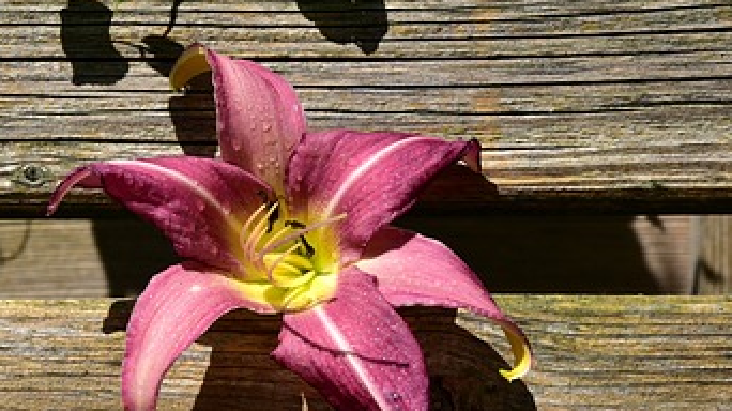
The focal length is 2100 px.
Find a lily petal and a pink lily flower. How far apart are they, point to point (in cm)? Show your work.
Lily petal: at (180, 202), depth ≈ 54.7 cm
Pink lily flower: at (294, 251), depth ≈ 56.0 cm
Offset in the image plane ≈ 3.3 cm
Depth offset = 56.0 − 54.7 = 1.3 cm
Total distance = √(offset in the image plane² + depth offset²) = √(3.3² + 1.3²) = 3.5 cm
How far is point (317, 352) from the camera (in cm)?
53.3
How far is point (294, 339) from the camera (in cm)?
53.8
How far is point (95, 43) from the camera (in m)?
0.586
